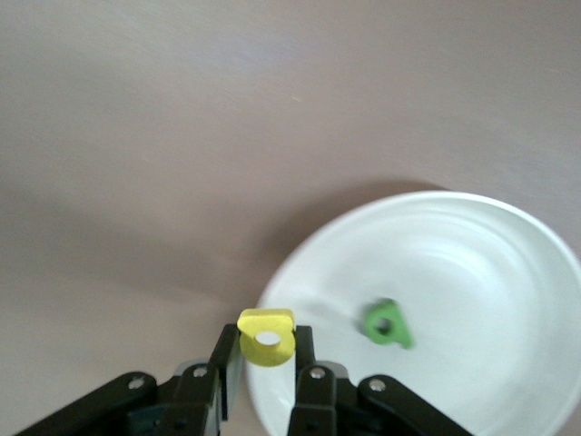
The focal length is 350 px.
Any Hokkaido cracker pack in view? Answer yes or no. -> no
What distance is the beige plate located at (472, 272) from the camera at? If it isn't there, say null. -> 21cm
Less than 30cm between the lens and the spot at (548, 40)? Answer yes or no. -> yes
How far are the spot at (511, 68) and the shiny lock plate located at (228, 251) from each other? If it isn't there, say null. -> null
